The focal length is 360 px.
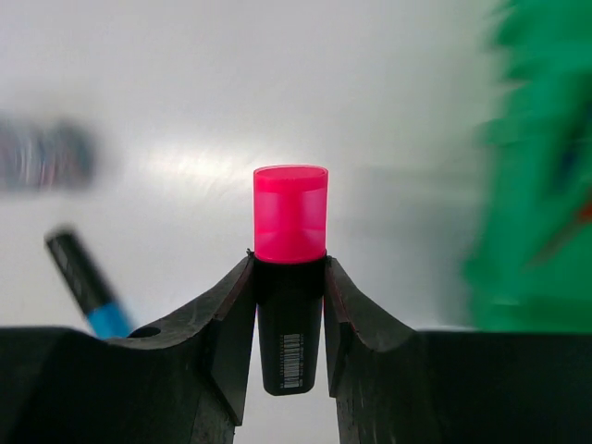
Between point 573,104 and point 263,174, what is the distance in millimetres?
225

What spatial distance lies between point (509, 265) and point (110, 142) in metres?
0.317

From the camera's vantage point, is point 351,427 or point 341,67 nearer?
point 351,427

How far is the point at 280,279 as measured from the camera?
13.2 centimetres

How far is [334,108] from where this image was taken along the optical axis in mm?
262

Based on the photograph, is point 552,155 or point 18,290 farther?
point 18,290

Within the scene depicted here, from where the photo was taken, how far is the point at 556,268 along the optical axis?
9.76 inches

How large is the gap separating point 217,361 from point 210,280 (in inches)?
8.84

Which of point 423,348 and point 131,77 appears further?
point 131,77

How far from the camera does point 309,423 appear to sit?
0.290 metres

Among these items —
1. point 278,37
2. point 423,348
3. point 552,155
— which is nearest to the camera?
point 423,348

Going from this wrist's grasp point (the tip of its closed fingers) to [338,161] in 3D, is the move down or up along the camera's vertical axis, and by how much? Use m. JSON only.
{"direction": "up", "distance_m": 0.061}

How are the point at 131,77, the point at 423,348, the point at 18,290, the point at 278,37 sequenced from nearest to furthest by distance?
the point at 423,348
the point at 278,37
the point at 131,77
the point at 18,290

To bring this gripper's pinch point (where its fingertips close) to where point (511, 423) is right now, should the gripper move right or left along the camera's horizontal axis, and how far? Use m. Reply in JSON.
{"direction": "right", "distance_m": 0.023}

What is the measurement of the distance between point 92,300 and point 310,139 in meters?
0.220

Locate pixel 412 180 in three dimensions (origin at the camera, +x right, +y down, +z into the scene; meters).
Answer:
(0.077, -0.027, 0.259)

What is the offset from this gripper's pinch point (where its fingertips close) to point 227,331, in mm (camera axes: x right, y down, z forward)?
(-12, 7, -64)

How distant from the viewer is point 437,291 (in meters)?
0.264

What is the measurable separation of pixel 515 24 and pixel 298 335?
24.4cm

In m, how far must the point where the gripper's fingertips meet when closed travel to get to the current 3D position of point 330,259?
0.020

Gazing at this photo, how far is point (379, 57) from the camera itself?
0.254 meters

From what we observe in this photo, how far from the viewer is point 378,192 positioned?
263mm

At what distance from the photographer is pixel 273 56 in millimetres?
265

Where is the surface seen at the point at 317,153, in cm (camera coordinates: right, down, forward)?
(1.0, -4.9, 26.7)

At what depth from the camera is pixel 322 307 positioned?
149mm

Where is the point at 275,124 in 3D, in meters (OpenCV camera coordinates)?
(-0.022, -0.070, 0.270)

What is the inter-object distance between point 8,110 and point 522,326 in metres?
0.437
